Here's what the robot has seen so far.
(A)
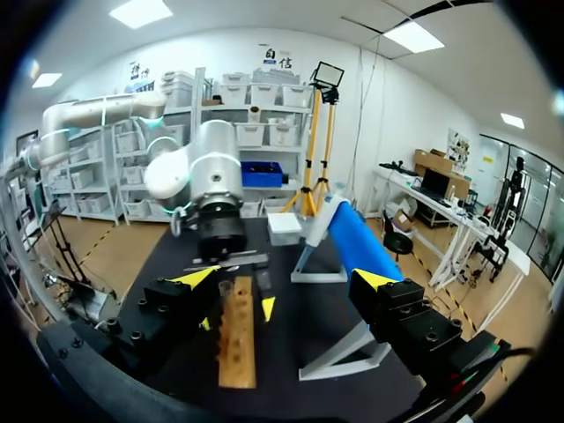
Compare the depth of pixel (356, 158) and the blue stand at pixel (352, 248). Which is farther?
pixel (356, 158)
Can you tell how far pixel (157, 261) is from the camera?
0.48 metres
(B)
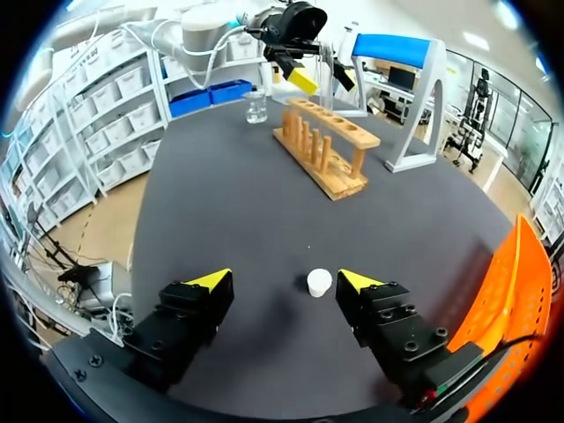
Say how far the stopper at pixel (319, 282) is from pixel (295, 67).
0.25 metres
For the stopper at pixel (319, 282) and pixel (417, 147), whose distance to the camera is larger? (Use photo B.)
pixel (417, 147)
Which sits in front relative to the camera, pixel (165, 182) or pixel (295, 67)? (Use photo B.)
pixel (295, 67)
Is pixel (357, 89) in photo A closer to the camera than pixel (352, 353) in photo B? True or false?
false
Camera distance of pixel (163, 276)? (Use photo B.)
0.17 metres
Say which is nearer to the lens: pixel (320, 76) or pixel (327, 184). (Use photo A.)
pixel (320, 76)
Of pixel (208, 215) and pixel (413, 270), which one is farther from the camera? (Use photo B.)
pixel (208, 215)
